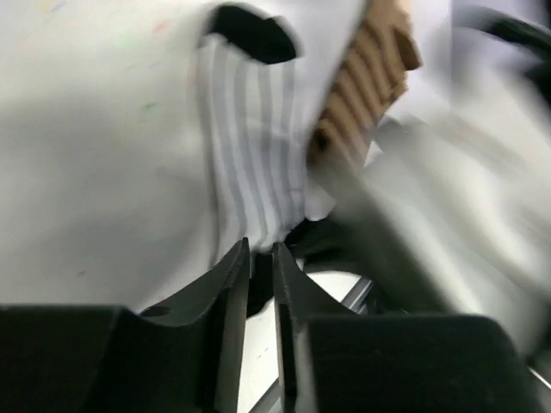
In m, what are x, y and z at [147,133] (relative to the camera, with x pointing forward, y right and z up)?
(0.156, -0.059, 0.035)

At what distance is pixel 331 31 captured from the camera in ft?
0.86

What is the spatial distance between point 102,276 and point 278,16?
0.605 ft

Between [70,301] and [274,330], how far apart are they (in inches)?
5.94

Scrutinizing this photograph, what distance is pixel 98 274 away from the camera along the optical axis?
0.15 m

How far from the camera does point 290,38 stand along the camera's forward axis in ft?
0.73

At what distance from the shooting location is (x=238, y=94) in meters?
0.20

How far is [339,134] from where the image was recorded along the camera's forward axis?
0.27 m

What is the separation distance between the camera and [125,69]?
0.474 feet

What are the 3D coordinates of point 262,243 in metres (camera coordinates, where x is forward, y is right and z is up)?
(0.219, -0.008, -0.022)

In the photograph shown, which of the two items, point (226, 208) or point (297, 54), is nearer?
point (226, 208)

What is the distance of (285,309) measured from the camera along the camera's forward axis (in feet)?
0.26

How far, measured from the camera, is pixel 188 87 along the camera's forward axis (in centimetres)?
17.0

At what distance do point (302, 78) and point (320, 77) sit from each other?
2.4 cm

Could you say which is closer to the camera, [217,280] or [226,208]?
[217,280]

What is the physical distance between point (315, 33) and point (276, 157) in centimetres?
9.9

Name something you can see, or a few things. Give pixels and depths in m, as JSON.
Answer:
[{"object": "white striped sock", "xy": [254, 164], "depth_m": 0.214}]

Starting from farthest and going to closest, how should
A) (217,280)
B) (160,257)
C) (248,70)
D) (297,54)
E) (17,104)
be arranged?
(297,54) → (248,70) → (160,257) → (17,104) → (217,280)
